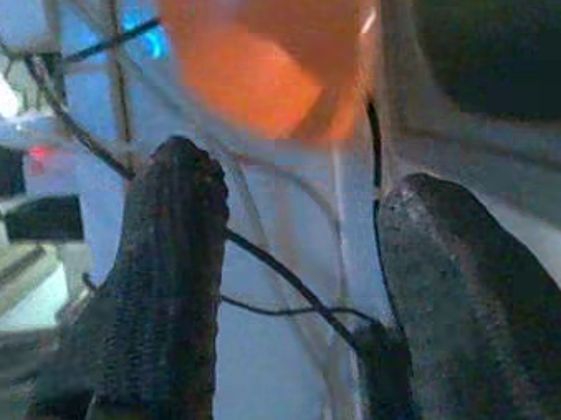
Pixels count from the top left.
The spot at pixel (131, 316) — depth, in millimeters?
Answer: 67 mm
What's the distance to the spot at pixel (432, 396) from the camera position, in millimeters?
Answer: 84 mm
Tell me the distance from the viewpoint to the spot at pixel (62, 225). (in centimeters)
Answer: 56.2 cm
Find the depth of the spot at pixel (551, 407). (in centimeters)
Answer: 6.2 cm
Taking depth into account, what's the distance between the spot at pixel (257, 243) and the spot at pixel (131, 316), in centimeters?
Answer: 45.9 cm
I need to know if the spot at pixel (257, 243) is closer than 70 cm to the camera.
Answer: yes
